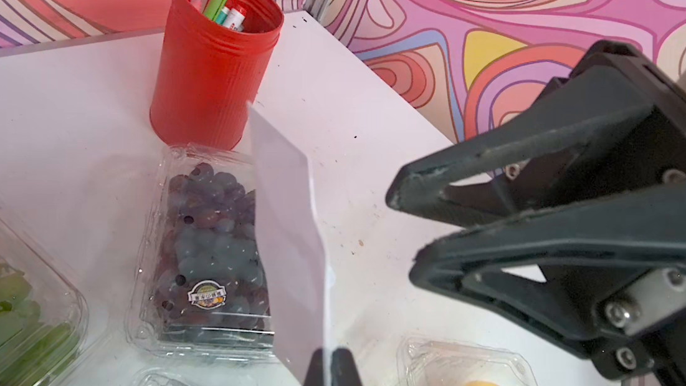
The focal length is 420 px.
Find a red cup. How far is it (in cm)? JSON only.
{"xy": [212, 59], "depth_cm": 39.5}
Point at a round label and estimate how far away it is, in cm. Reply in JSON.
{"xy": [208, 295], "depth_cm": 28.9}
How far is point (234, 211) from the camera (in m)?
0.357
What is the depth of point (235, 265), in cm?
31.6
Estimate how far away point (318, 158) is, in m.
0.546
